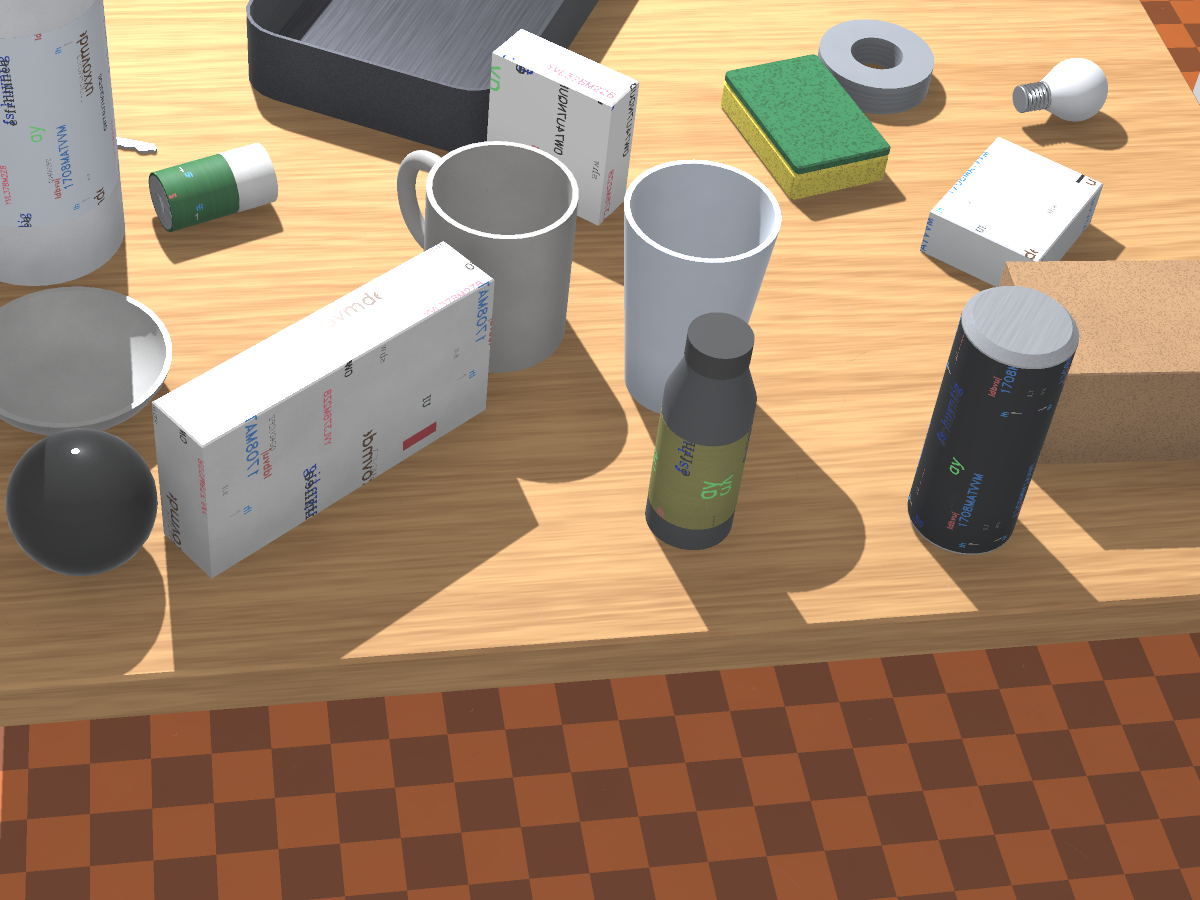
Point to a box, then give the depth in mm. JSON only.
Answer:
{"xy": [566, 115], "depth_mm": 1125}

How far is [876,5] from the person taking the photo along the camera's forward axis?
4.384ft

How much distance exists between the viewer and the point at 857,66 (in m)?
1.256

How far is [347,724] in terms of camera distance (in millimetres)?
1704

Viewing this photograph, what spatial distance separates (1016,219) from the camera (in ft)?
3.781

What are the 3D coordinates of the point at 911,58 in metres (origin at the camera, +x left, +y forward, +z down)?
(-0.188, 1.267, -0.236)

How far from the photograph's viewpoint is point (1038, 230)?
114.8 cm

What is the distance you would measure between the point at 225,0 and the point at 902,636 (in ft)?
1.935

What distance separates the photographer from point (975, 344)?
0.929 m

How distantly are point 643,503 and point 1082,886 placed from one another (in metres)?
0.797

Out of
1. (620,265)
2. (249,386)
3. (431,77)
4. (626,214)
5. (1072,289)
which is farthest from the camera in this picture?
(431,77)

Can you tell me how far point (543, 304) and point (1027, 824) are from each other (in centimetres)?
83.1

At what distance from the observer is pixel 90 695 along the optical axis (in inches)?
36.56

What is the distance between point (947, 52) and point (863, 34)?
6.3 centimetres

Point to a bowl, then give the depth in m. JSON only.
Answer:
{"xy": [79, 359], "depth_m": 1.051}

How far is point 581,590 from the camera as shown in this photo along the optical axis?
0.982 m

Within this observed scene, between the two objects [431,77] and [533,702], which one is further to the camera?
[533,702]

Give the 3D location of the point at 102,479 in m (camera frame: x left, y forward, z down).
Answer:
(0.218, 0.920, 0.013)
